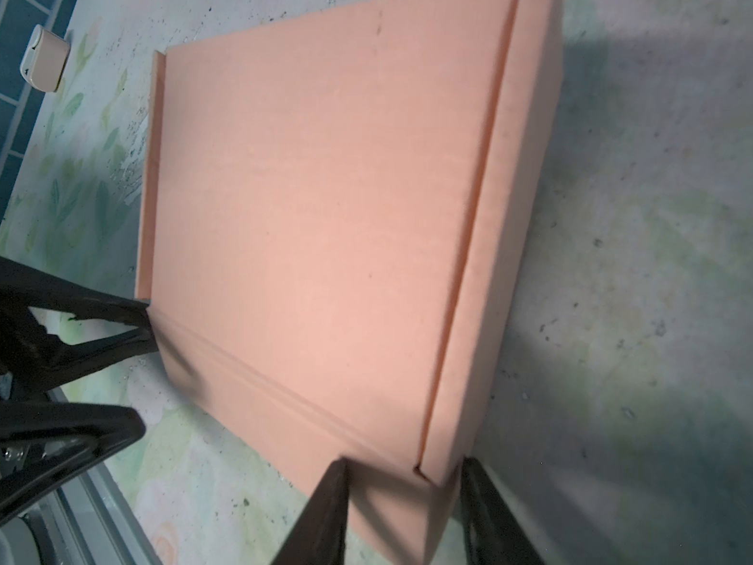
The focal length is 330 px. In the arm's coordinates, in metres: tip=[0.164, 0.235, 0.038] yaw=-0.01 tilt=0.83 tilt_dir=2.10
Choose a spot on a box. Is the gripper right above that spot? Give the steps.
Box: at (349, 131)
Spot straight below the gripper: (397, 476)
Error right in the picture: about -0.001 m
Error up in the picture: about 0.090 m
Picture right, in the arm's axes = (cos(yaw), sin(yaw)) = (cos(-0.01), sin(-0.01)) = (1.000, -0.010)
Picture up, in the arm's axes = (-sin(yaw), cos(yaw)) = (0.010, 1.000)
Move = error right * picture right + error up * picture up = -0.001 * (1.000, -0.010) + 0.090 * (0.010, 1.000) = (0.000, 0.090) m
New position = tip + move = (0.164, 0.235) + (0.000, 0.090) = (0.164, 0.325) m
Distance to move = sqrt(0.000^2 + 0.090^2) = 0.090 m
Lined up (within 0.02 m)? 0.090 >= 0.02, so no
